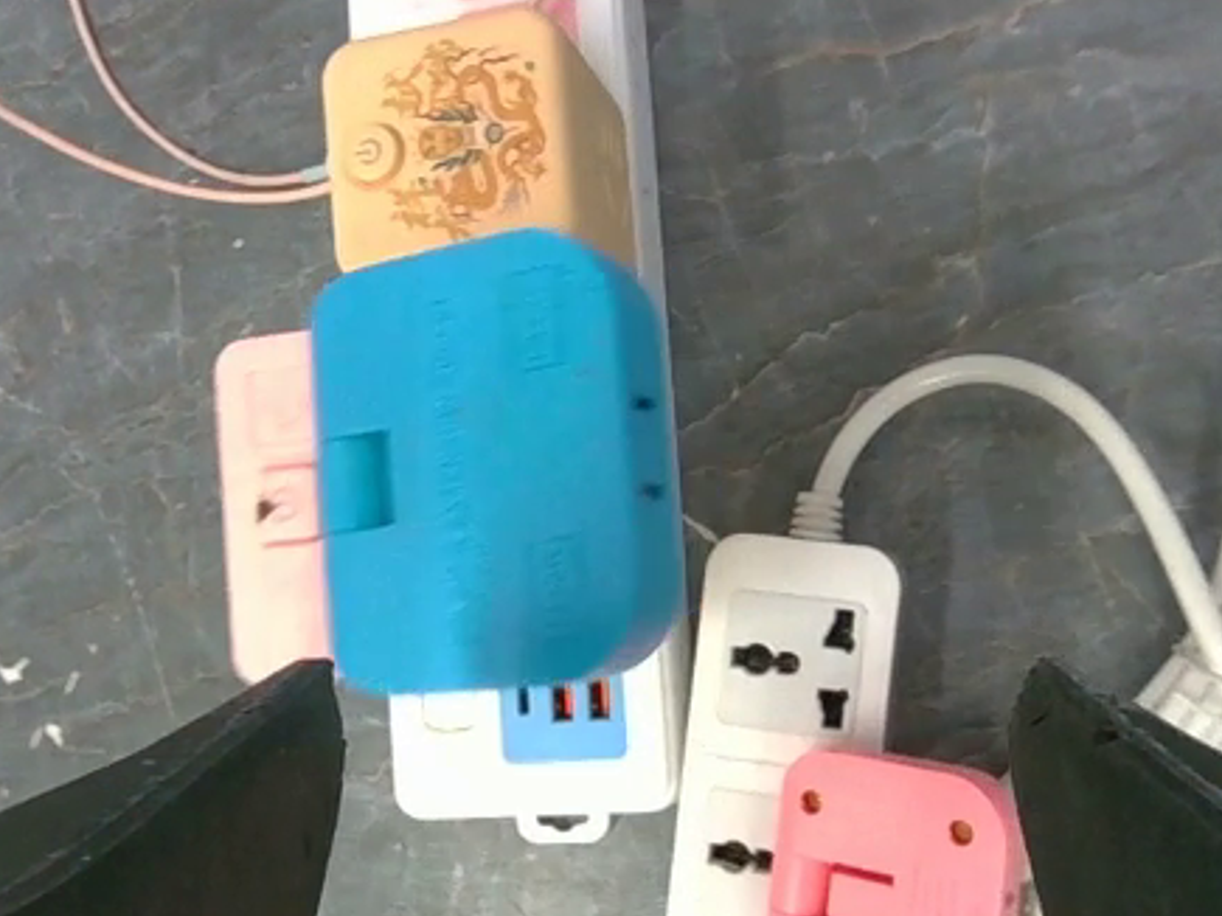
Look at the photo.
Taking the yellow plug as reference, the white power strip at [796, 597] appears on the right side in the photo.
In the frame, the white power strip relative to the blue cube adapter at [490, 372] is on the right.
Pushing the white power strip to the blue cube adapter moves it, in depth from the camera, closer
the yellow plug is the destination; in depth from the camera, the blue cube adapter goes farther
